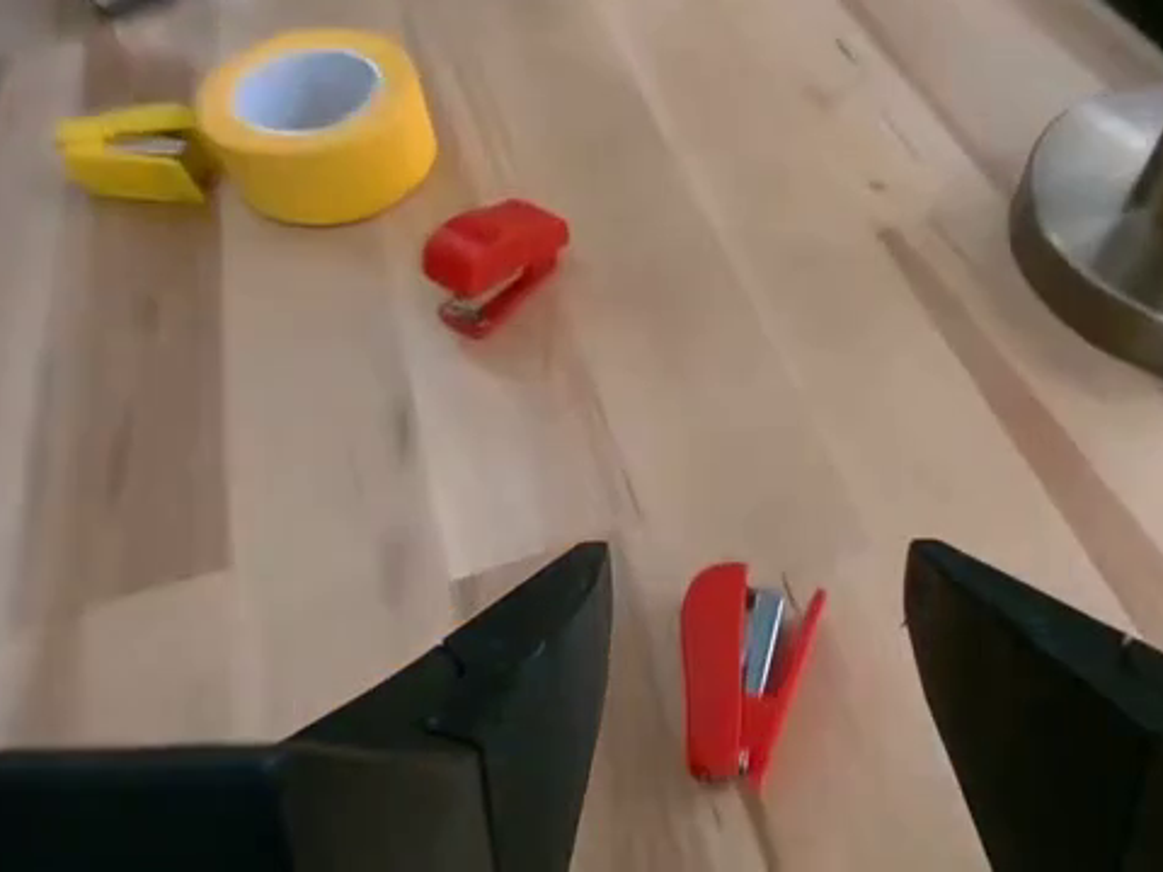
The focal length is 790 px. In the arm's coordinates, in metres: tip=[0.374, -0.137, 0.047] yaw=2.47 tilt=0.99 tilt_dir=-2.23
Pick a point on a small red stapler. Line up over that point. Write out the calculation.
Small red stapler: pixel (493, 257)
Spot straight below the gripper: (754, 675)
Offset right in the image ≈ -0.061 m
Offset up in the image ≈ 0.100 m
Image right, in the arm's axes = (cos(yaw), sin(yaw)) = (cos(2.47), sin(2.47)) = (-0.783, 0.622)
Image up, in the arm's axes = (-sin(yaw), cos(yaw)) = (-0.622, -0.783)
Move = offset right · image right + offset up · image up = -0.061 · (-0.783, 0.622) + 0.100 · (-0.622, -0.783) = (-0.014, -0.116) m
Goal = tip + move = (0.374, -0.137) + (-0.014, -0.116) = (0.360, -0.253) m
Length of the move = √((-0.014)² + (-0.116)²) = 0.117 m
Lined up before the move (within 0.02 m)? 0.117 ≥ 0.02, so no
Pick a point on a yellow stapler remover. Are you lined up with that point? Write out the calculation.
Yellow stapler remover: pixel (129, 148)
Spot straight below the gripper: (754, 675)
Offset right in the image ≈ -0.175 m
Offset up in the image ≈ 0.148 m
Image right, in the arm's axes = (cos(yaw), sin(yaw)) = (cos(2.47), sin(2.47)) = (-0.783, 0.622)
Image up, in the arm's axes = (-sin(yaw), cos(yaw)) = (-0.622, -0.783)
Move = offset right · image right + offset up · image up = -0.175 · (-0.783, 0.622) + 0.148 · (-0.622, -0.783) = (0.045, -0.225) m
Goal = tip + move = (0.374, -0.137) + (0.045, -0.225) = (0.419, -0.362) m
Length of the move = √(0.045² + (-0.225)²) = 0.229 m
Lined up (within 0.02 m)? 0.229 ≥ 0.02, so no
